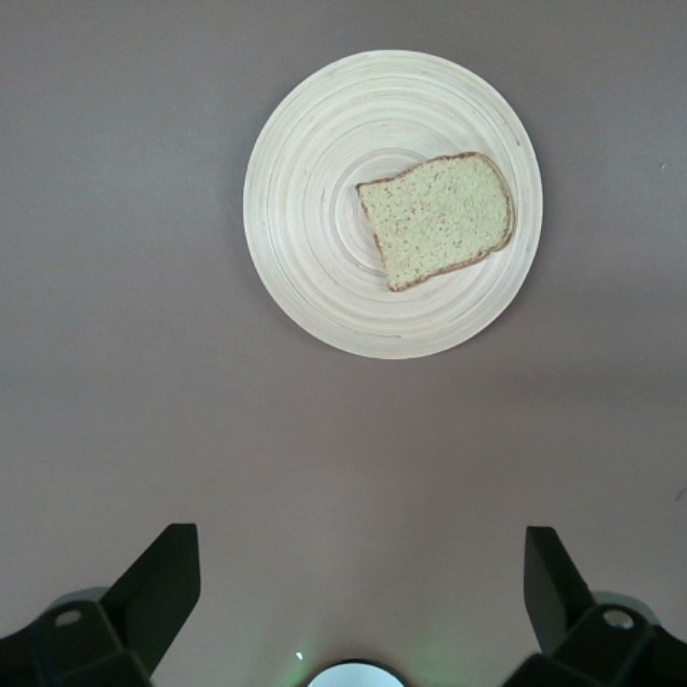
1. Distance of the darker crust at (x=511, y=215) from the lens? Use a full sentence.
Looking through the camera, the darker crust at (x=511, y=215) is about 0.563 m away.
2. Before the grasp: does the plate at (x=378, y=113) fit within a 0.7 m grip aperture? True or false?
True
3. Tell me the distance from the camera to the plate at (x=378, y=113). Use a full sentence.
The camera is separated from the plate at (x=378, y=113) by 0.560 m.
